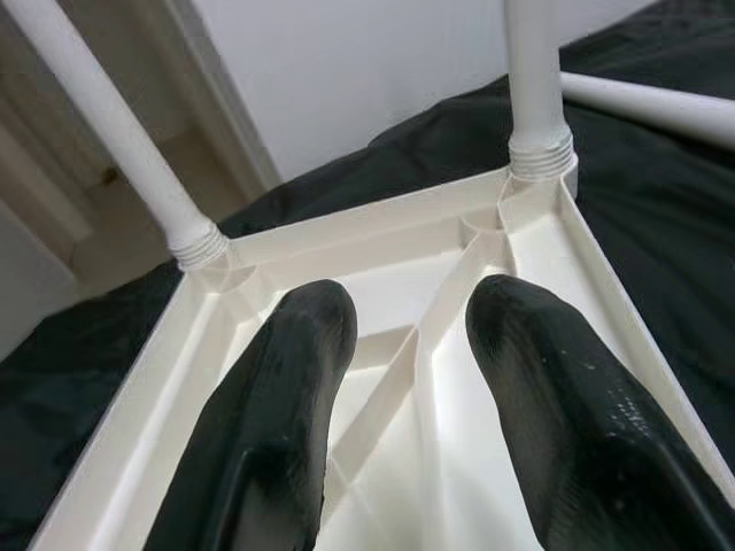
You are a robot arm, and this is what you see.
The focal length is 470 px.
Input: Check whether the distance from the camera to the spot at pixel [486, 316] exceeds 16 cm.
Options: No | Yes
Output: No
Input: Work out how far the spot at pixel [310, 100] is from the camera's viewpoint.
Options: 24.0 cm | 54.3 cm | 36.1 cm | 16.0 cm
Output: 54.3 cm
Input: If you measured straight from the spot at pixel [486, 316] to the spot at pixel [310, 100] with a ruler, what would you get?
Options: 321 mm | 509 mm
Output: 509 mm
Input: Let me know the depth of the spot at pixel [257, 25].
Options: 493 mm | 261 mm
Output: 493 mm
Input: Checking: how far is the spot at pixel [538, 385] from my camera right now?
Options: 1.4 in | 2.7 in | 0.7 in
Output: 2.7 in
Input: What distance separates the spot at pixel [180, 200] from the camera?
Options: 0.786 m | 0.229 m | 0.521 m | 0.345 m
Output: 0.345 m
